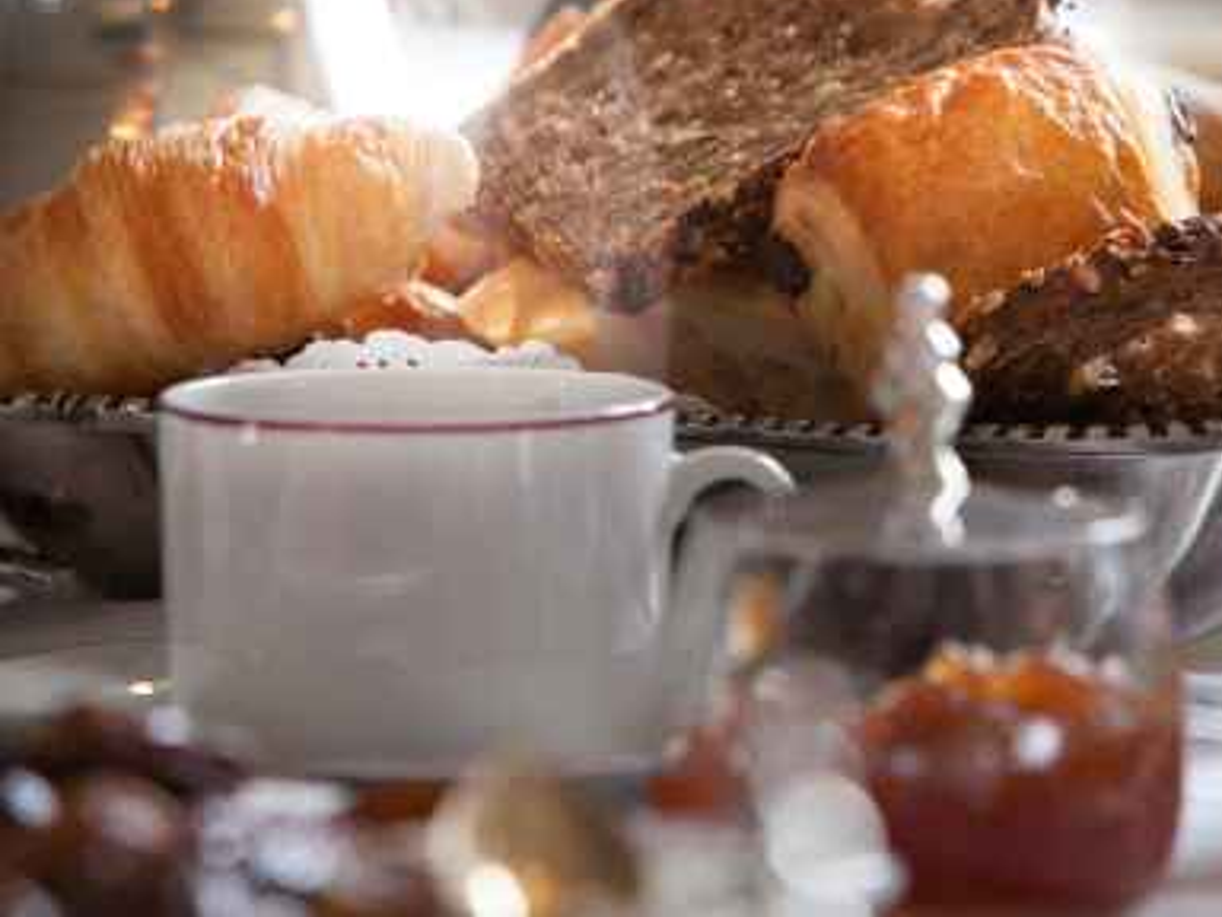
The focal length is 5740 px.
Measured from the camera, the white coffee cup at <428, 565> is 950 mm away.
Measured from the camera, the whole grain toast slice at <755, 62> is 1160 mm away.
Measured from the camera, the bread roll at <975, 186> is 1049 mm away.
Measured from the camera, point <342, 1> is 1212 mm away.
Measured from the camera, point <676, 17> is 1186 mm away.
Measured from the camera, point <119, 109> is 1169 mm away.
